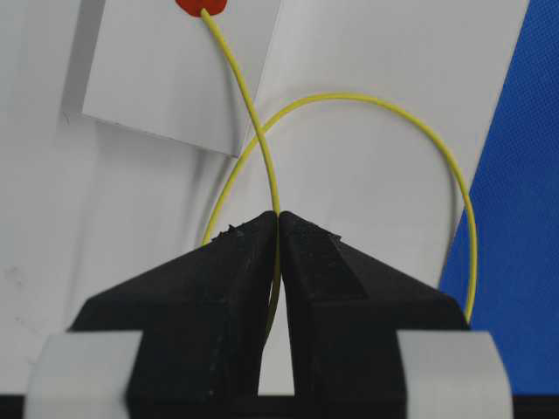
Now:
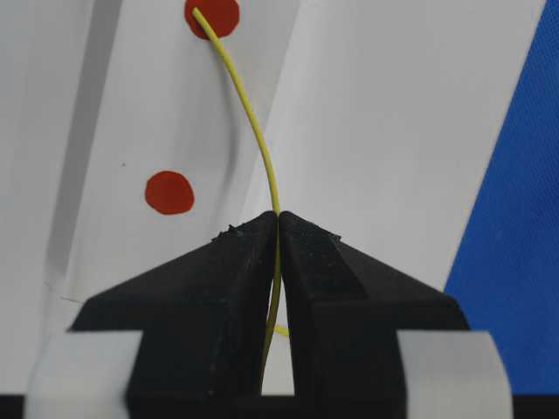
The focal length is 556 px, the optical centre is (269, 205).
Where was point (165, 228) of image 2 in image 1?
[194, 33]
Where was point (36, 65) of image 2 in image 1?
out of view
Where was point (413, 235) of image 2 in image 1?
[452, 71]
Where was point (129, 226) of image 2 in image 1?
[156, 30]
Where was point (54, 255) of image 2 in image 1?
[73, 85]
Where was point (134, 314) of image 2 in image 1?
on the gripper
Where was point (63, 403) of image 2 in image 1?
on the gripper
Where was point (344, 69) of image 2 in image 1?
out of view
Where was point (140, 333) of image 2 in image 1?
on the gripper
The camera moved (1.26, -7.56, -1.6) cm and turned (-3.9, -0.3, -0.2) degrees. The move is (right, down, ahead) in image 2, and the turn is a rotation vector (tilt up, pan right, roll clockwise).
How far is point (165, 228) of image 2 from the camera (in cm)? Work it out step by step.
Match in image 1: (194, 33)
Lens distortion: small
Corrected for the turn = (194, 33) rotated by (3.9, 0.3, 0.2) degrees = (196, -10)
Shift in y = -10 - 228 = -238 px
Pixels from centre = -10 - 205 = -215 px
Depth = (focal length * move down - pixels from centre * move ahead) / shift = (556 * (-7.56) - (-215) * (-1.6)) / (-238) = (-4203.36 - 344) / (-238) = -4547.36 / (-238) = 19.1 cm
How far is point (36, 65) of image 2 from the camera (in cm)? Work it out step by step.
Match in image 1: out of view, so can't triangulate
Estimated depth ~ 19.6 cm
